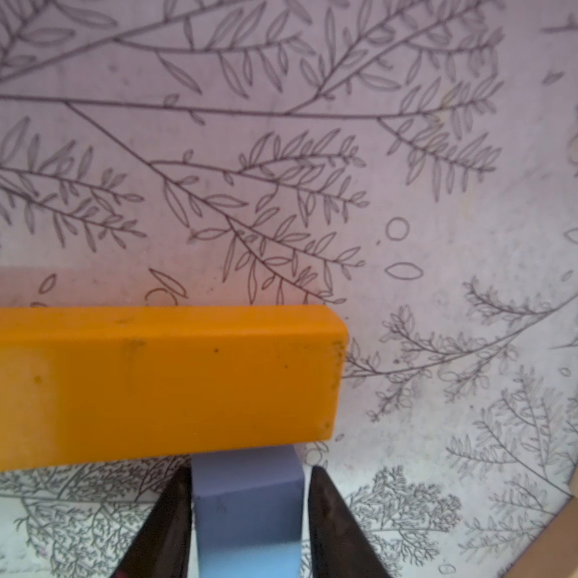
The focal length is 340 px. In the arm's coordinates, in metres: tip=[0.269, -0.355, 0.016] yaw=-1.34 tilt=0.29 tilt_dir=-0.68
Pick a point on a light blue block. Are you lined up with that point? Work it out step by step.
Light blue block: at (247, 518)
Where the gripper would land: (252, 478)
Error right in the image ≈ -0.004 m
Error up in the image ≈ 0.003 m
Image right, in the arm's axes = (cos(yaw), sin(yaw)) = (cos(-1.34), sin(-1.34)) = (0.229, -0.973)
Image up, in the arm's axes = (-sin(yaw), cos(yaw)) = (0.973, 0.229)
Move = error right × image right + error up × image up = -0.004 × (0.229, -0.973) + 0.003 × (0.973, 0.229) = (0.002, 0.005) m
Goal = tip + move = (0.269, -0.355) + (0.002, 0.005) = (0.271, -0.350) m
Distance to move = √(0.002² + 0.005²) = 0.005 m
Lined up (within 0.02 m)? 0.005 < 0.02, so yes
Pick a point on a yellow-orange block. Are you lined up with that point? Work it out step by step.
Yellow-orange block: at (106, 387)
Where the gripper would land: (252, 478)
Error right in the image ≈ -0.032 m
Error up in the image ≈ 0.039 m
Image right, in the arm's axes = (cos(yaw), sin(yaw)) = (cos(-1.34), sin(-1.34)) = (0.229, -0.973)
Image up, in the arm's axes = (-sin(yaw), cos(yaw)) = (0.973, 0.229)
Move = error right × image right + error up × image up = -0.032 × (0.229, -0.973) + 0.039 × (0.973, 0.229) = (0.031, 0.040) m
Goal = tip + move = (0.269, -0.355) + (0.031, 0.040) = (0.300, -0.315) m
Distance to move = √(0.031² + 0.040²) = 0.051 m
Lined up (within 0.02 m)? 0.051 ≥ 0.02, so no
